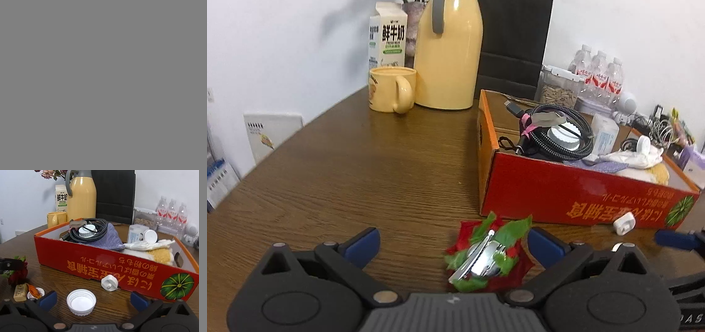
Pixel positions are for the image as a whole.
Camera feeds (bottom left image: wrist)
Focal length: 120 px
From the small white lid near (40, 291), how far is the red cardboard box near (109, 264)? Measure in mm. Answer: 118 mm
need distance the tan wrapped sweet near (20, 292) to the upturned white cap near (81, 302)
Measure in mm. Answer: 103 mm
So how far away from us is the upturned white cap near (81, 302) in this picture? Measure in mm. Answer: 146 mm
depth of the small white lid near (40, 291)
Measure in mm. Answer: 159 mm
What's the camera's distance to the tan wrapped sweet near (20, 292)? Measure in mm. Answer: 145 mm
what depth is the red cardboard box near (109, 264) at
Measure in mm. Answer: 175 mm
